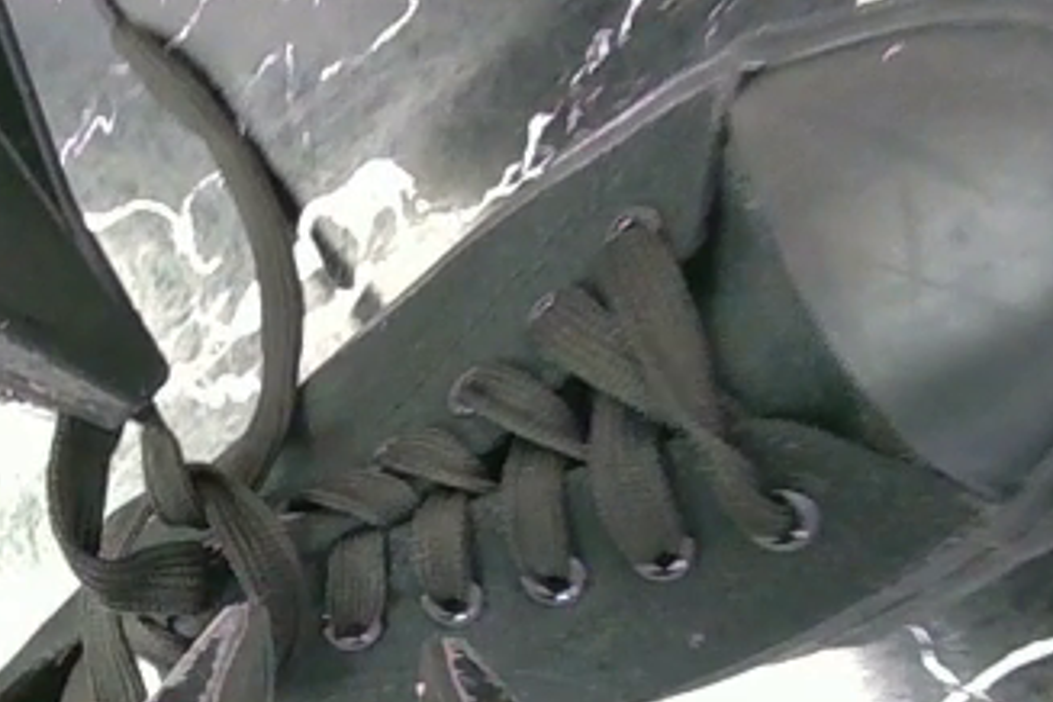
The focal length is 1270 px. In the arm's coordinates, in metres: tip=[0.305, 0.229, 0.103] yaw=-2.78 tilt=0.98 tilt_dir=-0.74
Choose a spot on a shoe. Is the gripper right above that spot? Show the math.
Shoe: at (825, 339)
Going straight down, the gripper lands at: (509, 621)
Offset right in the picture ≈ 0.045 m
Offset up in the picture ≈ 0.040 m
Picture right, in the arm's axes = (cos(yaw), sin(yaw)) = (cos(-2.78), sin(-2.78)) = (-0.935, -0.354)
Picture up, in the arm's axes = (-sin(yaw), cos(yaw)) = (0.354, -0.935)
Move = offset right · picture right + offset up · picture up = 0.045 · (-0.935, -0.354) + 0.040 · (0.354, -0.935) = (-0.028, -0.053) m
New position = tip + move = (0.305, 0.229) + (-0.028, -0.053) = (0.277, 0.176) m
Distance to move = √((-0.028)² + (-0.053)²) = 0.060 m
Lined up (within 0.02 m)? 0.060 ≥ 0.02, so no
